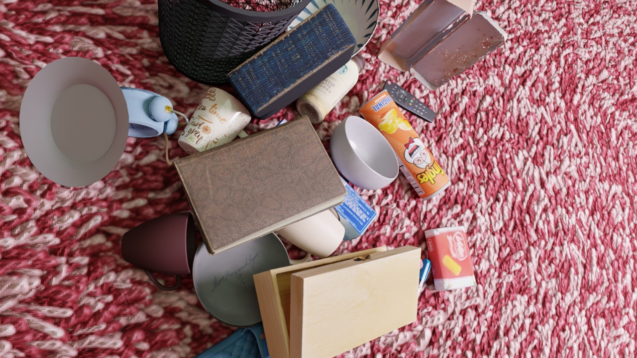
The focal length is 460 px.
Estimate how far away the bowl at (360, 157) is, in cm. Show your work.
Edge pixels: (337, 125), (387, 185)
Actual size ≈ 13.6 cm
Apparent size = sqrt((387 - 337)^2 + (185 - 125)^2) = 78 px
Depth = focal length * actual size / apparent size = 460 * 13.6 / 78 = 80.2 cm
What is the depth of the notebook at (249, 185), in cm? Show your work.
Edge pixels: (192, 210), (330, 157)
Actual size ≈ 21.3 cm
Apparent size = sqrt((330 - 192)^2 + (210 - 157)^2) = 148 px
Depth = focal length * actual size / apparent size = 460 * 21.3 / 148 = 66.2 cm
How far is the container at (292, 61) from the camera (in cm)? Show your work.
Edge pixels: (240, 100), (347, 25)
Actual size ≈ 20.3 cm
Apparent size = sqrt((347 - 240)^2 + (100 - 25)^2) = 131 px
Depth = focal length * actual size / apparent size = 460 * 20.3 / 131 = 71.3 cm
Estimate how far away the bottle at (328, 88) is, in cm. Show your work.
Edge pixels: (298, 113), (364, 62)
Actual size ≈ 15.1 cm
Apparent size = sqrt((364 - 298)^2 + (113 - 62)^2) = 83 px
Depth = focal length * actual size / apparent size = 460 * 15.1 / 83 = 83.7 cm
